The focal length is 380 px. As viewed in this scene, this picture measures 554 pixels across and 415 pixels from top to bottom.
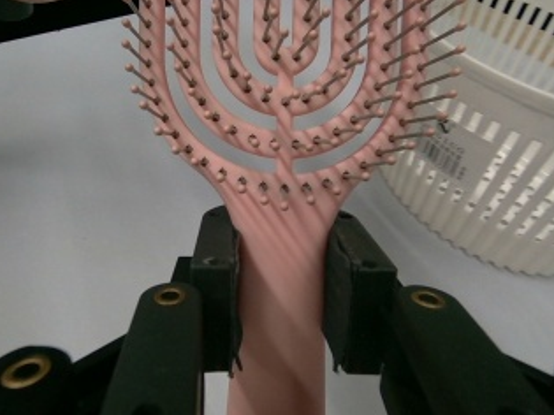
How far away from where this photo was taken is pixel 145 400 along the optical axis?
45mm

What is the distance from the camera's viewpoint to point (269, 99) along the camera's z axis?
78mm

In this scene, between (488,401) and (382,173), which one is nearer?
(488,401)

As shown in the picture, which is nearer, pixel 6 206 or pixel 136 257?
pixel 136 257

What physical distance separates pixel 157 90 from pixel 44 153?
245 mm

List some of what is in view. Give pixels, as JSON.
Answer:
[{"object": "pink hairbrush", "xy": [280, 129]}]

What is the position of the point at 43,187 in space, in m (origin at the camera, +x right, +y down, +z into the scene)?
(-0.161, -0.014, 0.248)

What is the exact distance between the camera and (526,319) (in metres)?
0.199

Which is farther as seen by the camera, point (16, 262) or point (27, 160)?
point (27, 160)

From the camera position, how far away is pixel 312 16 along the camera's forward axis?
0.249ft

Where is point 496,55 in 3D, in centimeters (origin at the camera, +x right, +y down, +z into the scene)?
(17.3, -12.1, 32.1)

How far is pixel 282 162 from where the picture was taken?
0.082 metres

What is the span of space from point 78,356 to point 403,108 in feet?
0.596

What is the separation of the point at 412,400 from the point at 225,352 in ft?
0.109

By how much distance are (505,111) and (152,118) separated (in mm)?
239

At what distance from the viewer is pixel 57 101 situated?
31.2 centimetres

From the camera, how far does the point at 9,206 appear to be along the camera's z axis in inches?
9.27

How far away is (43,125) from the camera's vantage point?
0.290 metres
